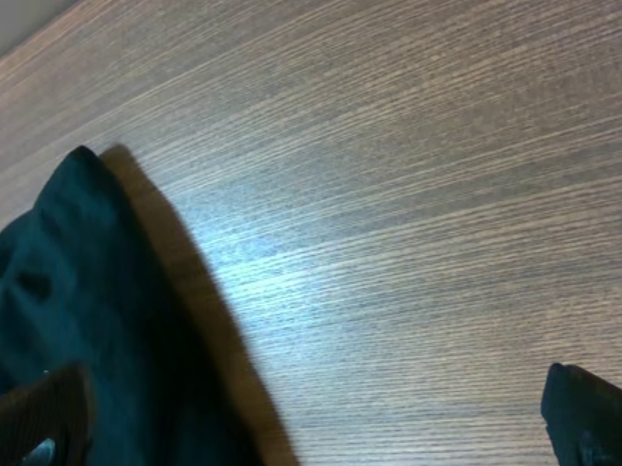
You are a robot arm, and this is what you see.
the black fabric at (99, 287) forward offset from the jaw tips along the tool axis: 19 cm
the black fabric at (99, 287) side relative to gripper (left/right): left
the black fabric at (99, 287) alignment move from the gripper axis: 15 cm left / 10 cm down
